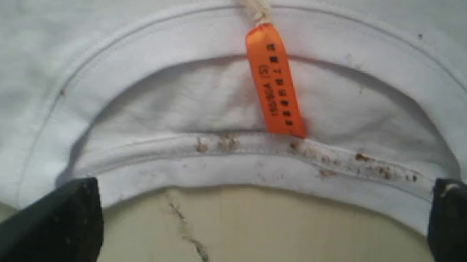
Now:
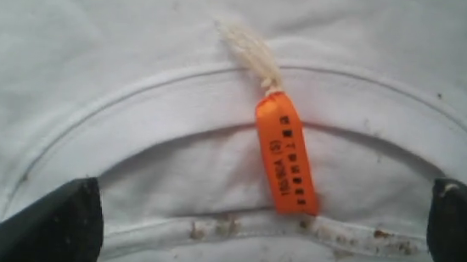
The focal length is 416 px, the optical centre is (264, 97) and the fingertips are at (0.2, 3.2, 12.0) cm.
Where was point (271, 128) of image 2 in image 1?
[259, 54]
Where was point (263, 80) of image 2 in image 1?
[255, 14]
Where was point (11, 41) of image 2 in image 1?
out of view
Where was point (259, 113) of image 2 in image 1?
[249, 40]
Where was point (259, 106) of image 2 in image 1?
[249, 34]
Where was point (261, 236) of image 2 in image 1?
[256, 153]
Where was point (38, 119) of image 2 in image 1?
[72, 44]
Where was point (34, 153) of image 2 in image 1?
[70, 71]
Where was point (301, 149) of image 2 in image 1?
[286, 75]
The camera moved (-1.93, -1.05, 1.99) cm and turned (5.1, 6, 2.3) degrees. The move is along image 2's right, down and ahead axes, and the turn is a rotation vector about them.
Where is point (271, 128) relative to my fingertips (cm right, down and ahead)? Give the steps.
Match in image 1: (259, 54)
Lens distortion: small
Without the rotation = (259, 54) rotated by (-5.1, -6, -2.3) degrees = (214, 92)
Parallax in x = 214 - 271 = -57 px
Pixels from centre = 214 - 264 = -50 px
Depth = (focal length * move right - pixels from centre * move ahead) / parallax = (416 * (-1.93) - (-50) * 1.99) / (-57) = (-802.88 - (-99.5)) / (-57) = -703.38 / (-57) = 12.3 cm
Right of the camera = (x - centre x) * depth / focal length = (271 - 264) * 12.3 / 416 = 0.2 cm
Down from the camera = (y - centre y) * depth / focal length = (128 - 97) * 12.3 / 416 = 0.9 cm
From the fingertips = (right, down, depth) - fingertips = (0.2, 0.9, 12.3) - (0.2, 3.2, 12.0) = (0.0, -2.3, 0.3) cm
If I closed now, would that point be between the fingertips? no
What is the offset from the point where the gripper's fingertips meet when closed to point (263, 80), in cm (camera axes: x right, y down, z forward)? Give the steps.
Match in image 1: (255, 14)
Lens distortion: small
Without the rotation = (255, 14) rotated by (-5.1, -6, -2.3) degrees = (209, 53)
Parallax in x = 209 - 263 = -54 px
Pixels from centre = 209 - 264 = -55 px
Depth = (focal length * move right - pixels from centre * move ahead) / parallax = (416 * (-1.93) - (-55) * 1.99) / (-54) = (-802.88 - (-109.45)) / (-54) = -693.43 / (-54) = 12.8 cm
Right of the camera = (x - centre x) * depth / focal length = (263 - 264) * 12.8 / 416 = 0.0 cm
Down from the camera = (y - centre y) * depth / focal length = (80 - 97) * 12.8 / 416 = -0.5 cm
From the fingertips = (right, down, depth) - fingertips = (0.0, -0.5, 12.8) - (0.2, 3.2, 12.0) = (-0.2, -3.7, 0.8) cm
If I closed now, would that point be between the fingertips? no
